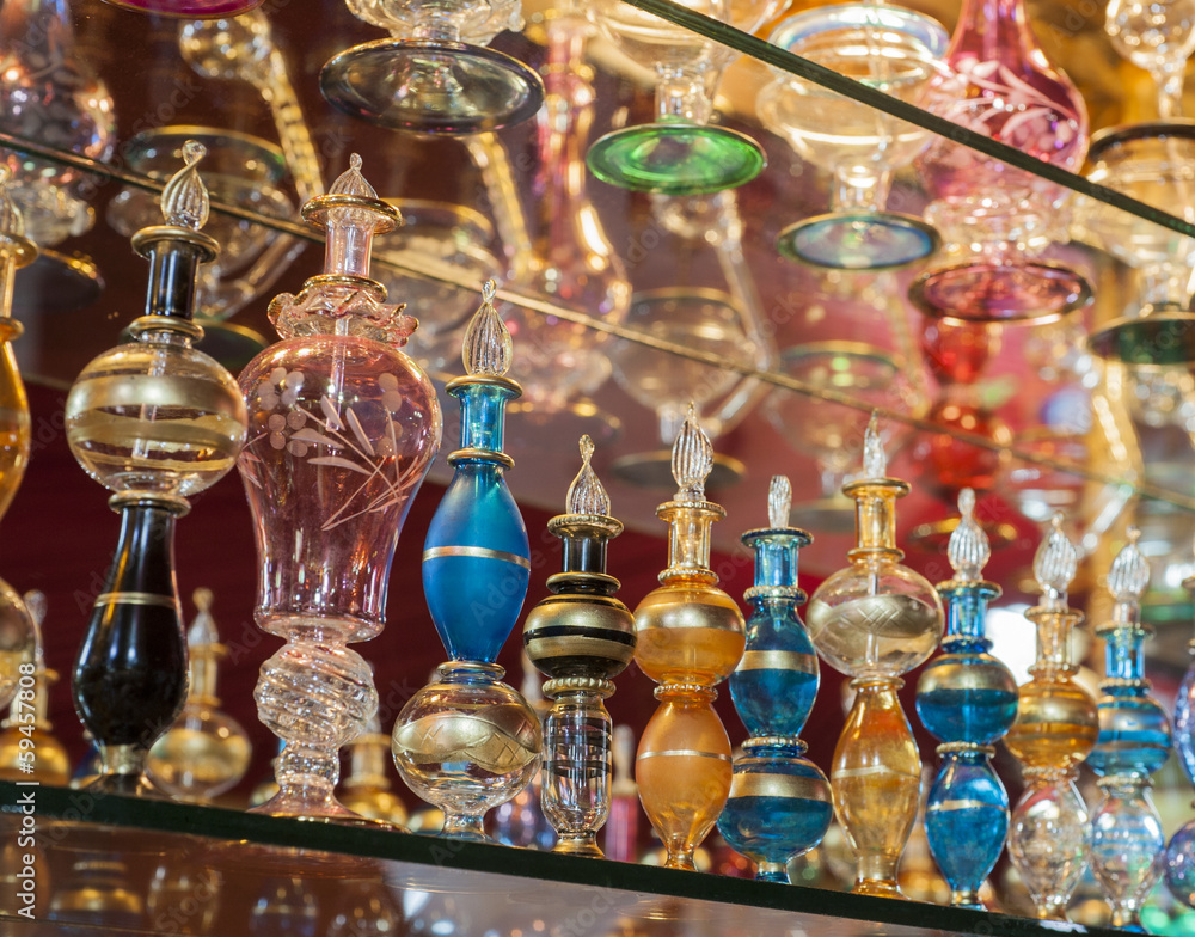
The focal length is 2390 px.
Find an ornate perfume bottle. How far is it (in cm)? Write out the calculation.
Position in the image: (329, 489)
Edges: (305, 814), (353, 154)
Apparent size = √((353 - 305)² + (814 - 154)²) = 662 px
Physical size ≈ 17.4 cm
Depth = focal length · physical size / apparent size = 2390 · 17.4 / 662 = 62.8 cm
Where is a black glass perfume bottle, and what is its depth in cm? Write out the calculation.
Position in the image: (152, 477)
Edges: (118, 792), (190, 142)
Apparent size = √((190 - 118)² + (792 - 142)²) = 654 px
Physical size ≈ 16.2 cm
Depth = focal length · physical size / apparent size = 2390 · 16.2 / 654 = 59.2 cm
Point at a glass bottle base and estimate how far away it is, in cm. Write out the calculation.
Position in the image: (431, 87)
Edges: (319, 78), (541, 95)
Apparent size = √((541 - 319)² + (95 - 78)²) = 223 px
Physical size ≈ 6.7 cm
Depth = focal length · physical size / apparent size = 2390 · 6.7 / 223 = 71.8 cm
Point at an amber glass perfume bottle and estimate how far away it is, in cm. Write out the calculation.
Position in the image: (877, 653)
Edges: (874, 416), (877, 893)
Apparent size = √((877 - 874)² + (893 - 416)²) = 477 px
Physical size ≈ 14.7 cm
Depth = focal length · physical size / apparent size = 2390 · 14.7 / 477 = 73.7 cm
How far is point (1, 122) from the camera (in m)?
0.75
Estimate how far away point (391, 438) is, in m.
0.63
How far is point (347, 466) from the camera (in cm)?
62.7
